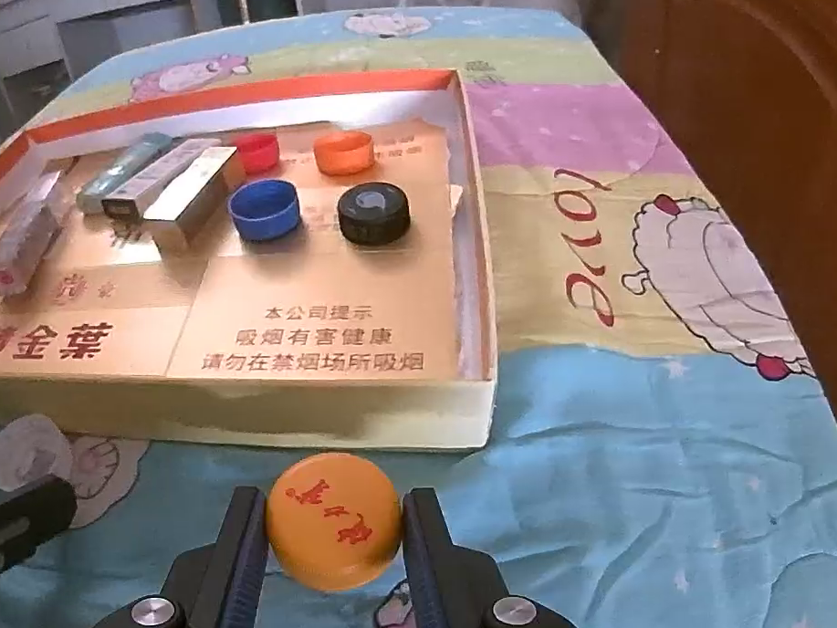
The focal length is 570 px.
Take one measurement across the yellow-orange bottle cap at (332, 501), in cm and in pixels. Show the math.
Actual size ≈ 3.1 cm
Edge pixels: (329, 452), (338, 592)
Size in the image = √((338 - 329)² + (592 - 452)²) = 140 px
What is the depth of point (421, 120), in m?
0.30
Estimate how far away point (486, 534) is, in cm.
14.3
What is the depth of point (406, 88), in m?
0.29
